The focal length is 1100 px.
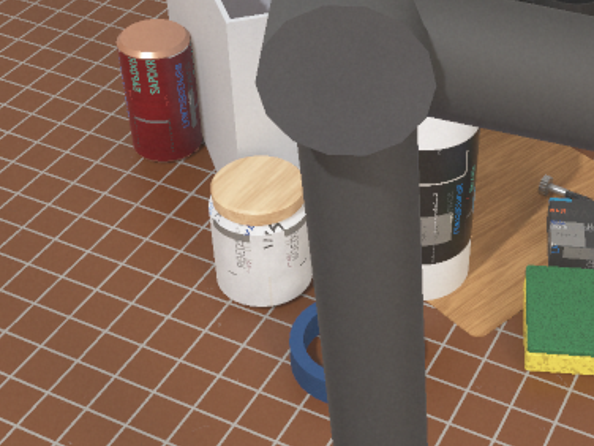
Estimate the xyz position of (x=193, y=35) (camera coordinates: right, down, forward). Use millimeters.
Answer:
(-93, -169, 1006)

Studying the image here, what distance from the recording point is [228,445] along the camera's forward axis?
80.6 cm

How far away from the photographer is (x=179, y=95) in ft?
3.34

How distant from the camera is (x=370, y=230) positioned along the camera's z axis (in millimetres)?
367

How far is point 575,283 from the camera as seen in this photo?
876mm

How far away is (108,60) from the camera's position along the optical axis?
3.956 ft

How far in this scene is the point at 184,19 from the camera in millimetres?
1044

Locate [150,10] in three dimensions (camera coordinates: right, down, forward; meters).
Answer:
(-0.167, -0.244, 1.286)

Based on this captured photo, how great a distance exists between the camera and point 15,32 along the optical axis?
1256mm

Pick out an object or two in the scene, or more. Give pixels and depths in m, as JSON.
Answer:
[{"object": "can", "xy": [160, 89], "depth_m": 1.006}, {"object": "jar", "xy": [259, 231], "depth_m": 0.854}]

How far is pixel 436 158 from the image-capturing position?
2.666 ft
